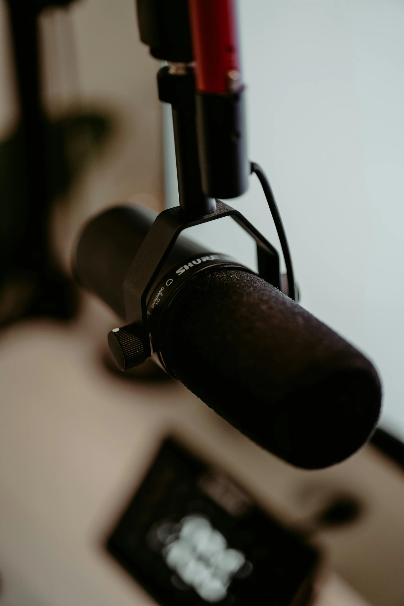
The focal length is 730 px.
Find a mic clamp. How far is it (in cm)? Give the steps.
Location: (151, 267)
Endpoints: (108, 335), (240, 213)
Span in pixels = sqrt((240 - 108)**2 + (335 - 213)**2) = 180 px
Physical span ~ 9.1 cm
Depth = focal length * physical span / span in pixels = 730 * 9.1 / 180 = 36.9 cm
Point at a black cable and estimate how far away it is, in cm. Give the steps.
Location: (277, 226)
Endpoints: (258, 164), (294, 300)
Span in pixels = sqrt((294 - 258)**2 + (300 - 164)**2) = 141 px
Physical span ~ 7.2 cm
Depth = focal length * physical span / span in pixels = 730 * 7.2 / 141 = 37.3 cm
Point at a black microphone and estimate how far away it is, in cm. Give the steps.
Location: (238, 345)
Endpoints: (85, 228), (366, 439)
Span in pixels = sqrt((366 - 85)**2 + (439 - 228)**2) = 351 px
Physical span ~ 16.0 cm
Depth = focal length * physical span / span in pixels = 730 * 16.0 / 351 = 33.3 cm
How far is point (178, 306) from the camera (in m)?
0.37
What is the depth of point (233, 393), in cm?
32.9
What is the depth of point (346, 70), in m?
0.48
